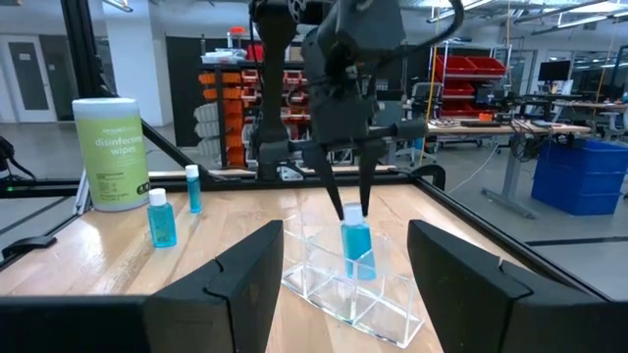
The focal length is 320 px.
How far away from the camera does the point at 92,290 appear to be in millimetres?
379

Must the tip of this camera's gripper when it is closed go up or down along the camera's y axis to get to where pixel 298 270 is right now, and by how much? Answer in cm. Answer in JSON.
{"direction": "down", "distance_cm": 10.6}

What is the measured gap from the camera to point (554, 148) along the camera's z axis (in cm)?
284.8

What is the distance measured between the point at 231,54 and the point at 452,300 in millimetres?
2707

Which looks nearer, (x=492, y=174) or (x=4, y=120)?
(x=492, y=174)

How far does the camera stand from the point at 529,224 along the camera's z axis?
2.594m

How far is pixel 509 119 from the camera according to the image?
2.700 metres

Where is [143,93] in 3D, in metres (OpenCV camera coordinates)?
(-2.944, -1.449, 5.400)

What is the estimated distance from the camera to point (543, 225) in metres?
2.580

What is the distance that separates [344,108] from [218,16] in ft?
18.316

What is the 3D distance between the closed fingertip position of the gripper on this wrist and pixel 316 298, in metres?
0.293

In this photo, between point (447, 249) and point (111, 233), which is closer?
point (447, 249)

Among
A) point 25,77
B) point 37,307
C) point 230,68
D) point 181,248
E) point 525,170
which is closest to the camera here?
point 37,307

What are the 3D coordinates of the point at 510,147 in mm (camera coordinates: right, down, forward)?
(1791, -283, 2903)

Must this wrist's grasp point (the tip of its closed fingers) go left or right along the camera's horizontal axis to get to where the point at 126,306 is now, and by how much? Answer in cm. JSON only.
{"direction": "left", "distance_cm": 3.2}

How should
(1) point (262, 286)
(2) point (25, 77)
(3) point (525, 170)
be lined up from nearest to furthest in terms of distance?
(1) point (262, 286) < (3) point (525, 170) < (2) point (25, 77)

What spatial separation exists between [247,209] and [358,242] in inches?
13.23

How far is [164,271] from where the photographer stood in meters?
0.423

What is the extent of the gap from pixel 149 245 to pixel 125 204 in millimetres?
173

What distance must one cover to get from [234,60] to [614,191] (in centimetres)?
339.7

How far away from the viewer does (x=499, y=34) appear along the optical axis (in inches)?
207.60

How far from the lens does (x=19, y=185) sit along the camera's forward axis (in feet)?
2.297

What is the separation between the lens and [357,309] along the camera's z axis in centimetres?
35.6

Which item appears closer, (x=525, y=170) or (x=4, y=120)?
(x=525, y=170)

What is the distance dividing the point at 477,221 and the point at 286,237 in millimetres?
340

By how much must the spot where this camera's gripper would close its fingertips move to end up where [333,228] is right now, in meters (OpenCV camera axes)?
(0.020, 0.070, 0.448)

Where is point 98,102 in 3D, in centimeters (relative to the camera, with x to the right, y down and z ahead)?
(-38.4, -13.4, 55.7)
